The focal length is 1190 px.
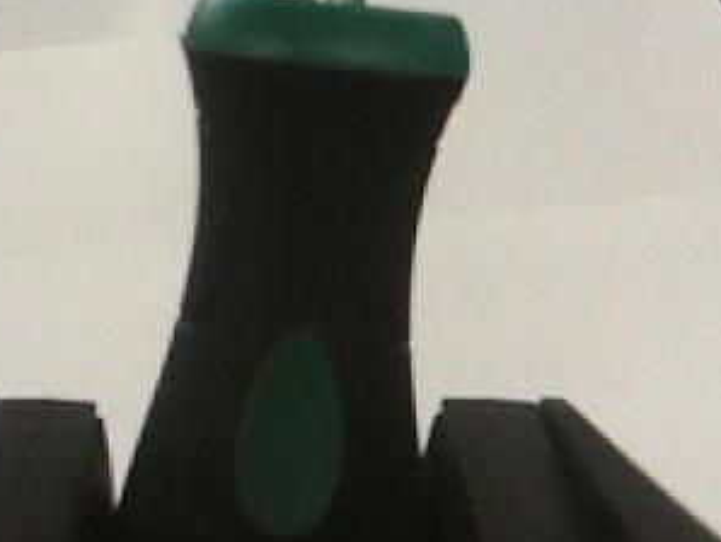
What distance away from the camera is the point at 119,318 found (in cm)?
65.2

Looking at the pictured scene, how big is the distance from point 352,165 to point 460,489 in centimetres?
2.8

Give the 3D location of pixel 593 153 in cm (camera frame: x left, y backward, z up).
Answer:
(-13.7, -71.3, 7.0)

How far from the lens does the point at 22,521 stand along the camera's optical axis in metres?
0.089

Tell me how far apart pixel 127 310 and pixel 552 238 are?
0.237m

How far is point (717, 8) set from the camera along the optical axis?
80.3cm

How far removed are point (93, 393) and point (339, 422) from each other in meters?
0.529

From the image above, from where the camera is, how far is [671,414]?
1.876ft

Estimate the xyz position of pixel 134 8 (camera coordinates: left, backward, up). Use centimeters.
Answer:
(17.3, -89.4, 20.1)

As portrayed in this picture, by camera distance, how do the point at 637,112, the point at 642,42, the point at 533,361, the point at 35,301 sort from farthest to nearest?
the point at 642,42 > the point at 637,112 > the point at 35,301 > the point at 533,361

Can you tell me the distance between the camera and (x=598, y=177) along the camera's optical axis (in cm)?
69.6

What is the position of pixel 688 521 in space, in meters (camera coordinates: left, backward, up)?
(-0.025, -0.095, -0.019)

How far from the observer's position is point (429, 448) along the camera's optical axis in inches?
4.24

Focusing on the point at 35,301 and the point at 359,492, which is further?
the point at 35,301

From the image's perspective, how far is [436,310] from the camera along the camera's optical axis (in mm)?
633

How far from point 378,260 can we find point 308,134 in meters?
0.013

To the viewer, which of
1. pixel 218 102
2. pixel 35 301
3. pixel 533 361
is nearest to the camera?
pixel 218 102

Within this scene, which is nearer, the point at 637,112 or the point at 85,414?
the point at 85,414

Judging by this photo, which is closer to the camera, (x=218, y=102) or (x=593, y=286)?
(x=218, y=102)

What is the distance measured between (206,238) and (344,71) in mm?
19

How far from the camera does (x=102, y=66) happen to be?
83.9 cm

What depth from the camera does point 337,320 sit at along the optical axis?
0.097 metres

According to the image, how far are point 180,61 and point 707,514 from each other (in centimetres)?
43.9
